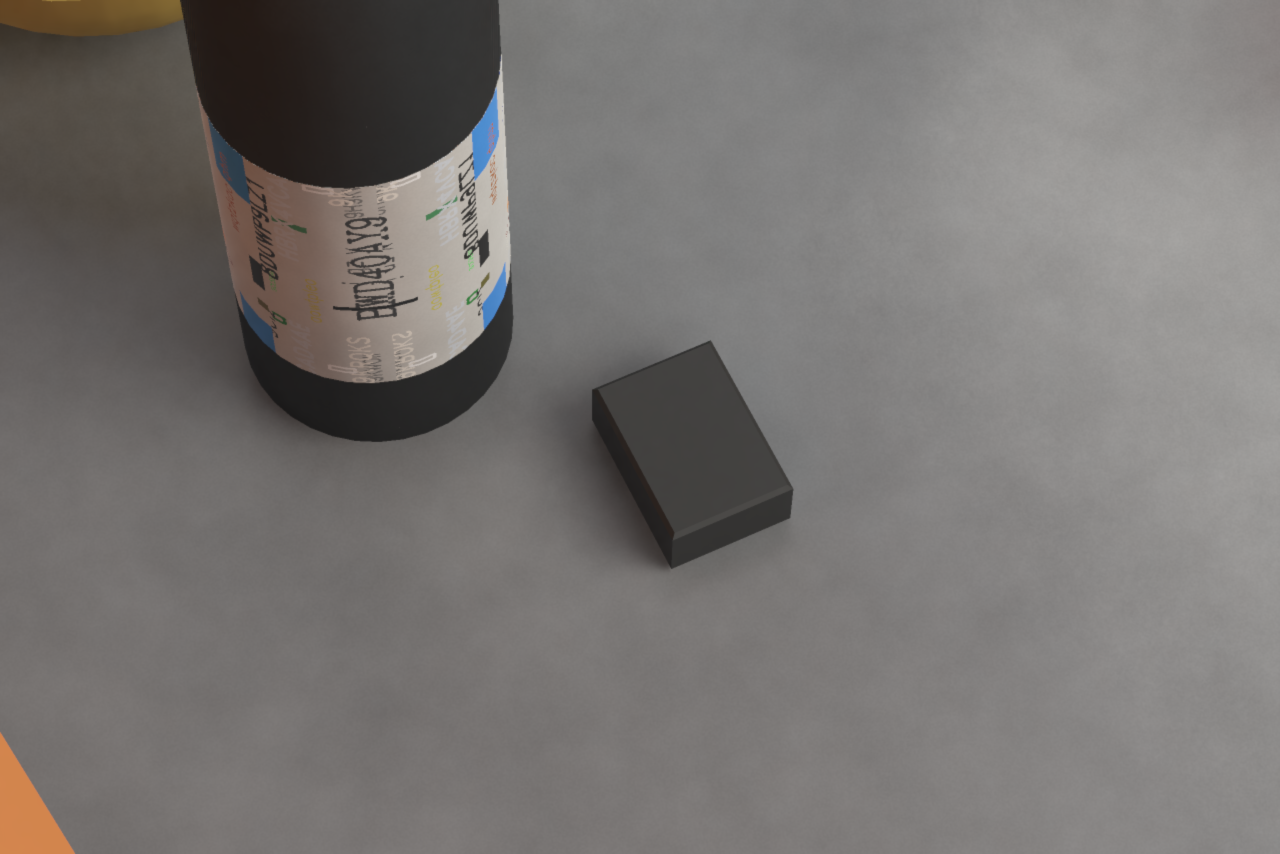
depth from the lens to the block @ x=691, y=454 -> 109.6 cm
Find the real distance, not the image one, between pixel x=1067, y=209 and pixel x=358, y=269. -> 26.6 cm
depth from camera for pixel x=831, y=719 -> 108.1 cm
